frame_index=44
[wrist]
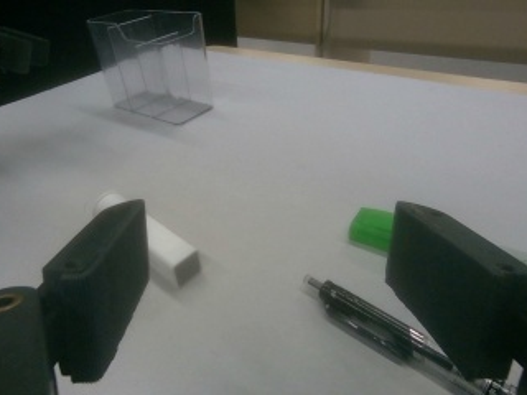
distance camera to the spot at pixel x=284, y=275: 210 mm
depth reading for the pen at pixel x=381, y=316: 174 mm
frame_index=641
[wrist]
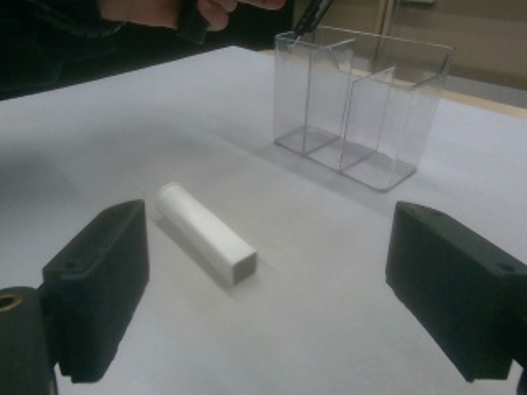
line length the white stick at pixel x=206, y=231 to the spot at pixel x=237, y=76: 372 mm
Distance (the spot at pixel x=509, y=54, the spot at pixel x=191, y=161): 1643 mm
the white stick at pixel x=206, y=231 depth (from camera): 223 mm
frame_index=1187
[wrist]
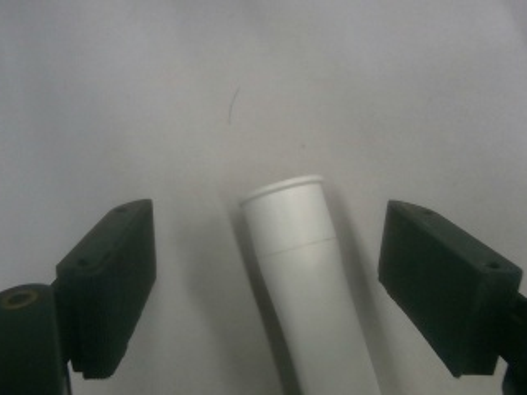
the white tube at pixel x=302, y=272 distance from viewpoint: 97 mm
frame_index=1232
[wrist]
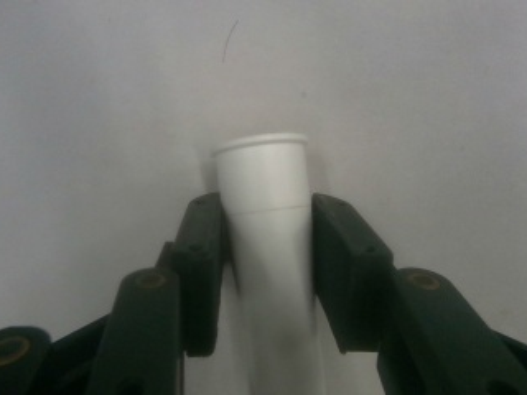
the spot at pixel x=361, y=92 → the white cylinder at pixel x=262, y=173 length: 55 mm
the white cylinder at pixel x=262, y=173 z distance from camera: 82 mm
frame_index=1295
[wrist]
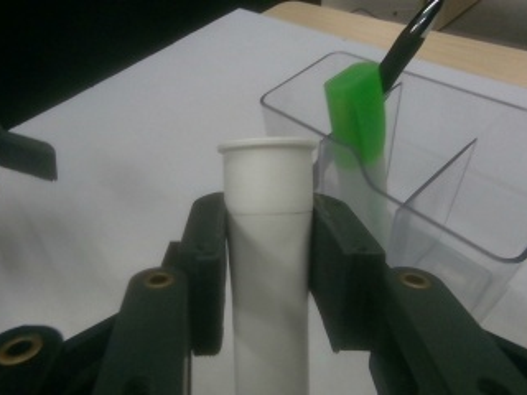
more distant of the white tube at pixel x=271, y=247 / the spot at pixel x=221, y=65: the spot at pixel x=221, y=65
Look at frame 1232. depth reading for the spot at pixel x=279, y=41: 116 mm
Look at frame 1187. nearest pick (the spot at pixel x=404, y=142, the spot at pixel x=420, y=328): the spot at pixel x=420, y=328
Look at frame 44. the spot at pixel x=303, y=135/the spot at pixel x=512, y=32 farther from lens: the spot at pixel x=512, y=32
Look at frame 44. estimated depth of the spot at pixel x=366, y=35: 1708 mm
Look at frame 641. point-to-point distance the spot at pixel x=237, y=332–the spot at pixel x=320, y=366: 44 mm
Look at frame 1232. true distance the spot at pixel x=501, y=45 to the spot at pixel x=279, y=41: 72 mm
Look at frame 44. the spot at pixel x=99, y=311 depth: 66 mm
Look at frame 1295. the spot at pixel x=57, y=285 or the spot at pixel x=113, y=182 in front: the spot at pixel x=57, y=285
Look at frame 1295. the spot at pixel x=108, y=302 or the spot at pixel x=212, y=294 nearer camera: the spot at pixel x=212, y=294
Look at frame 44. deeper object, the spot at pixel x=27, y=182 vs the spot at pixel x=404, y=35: the spot at pixel x=404, y=35
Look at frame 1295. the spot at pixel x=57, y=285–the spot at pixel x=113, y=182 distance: 103 mm
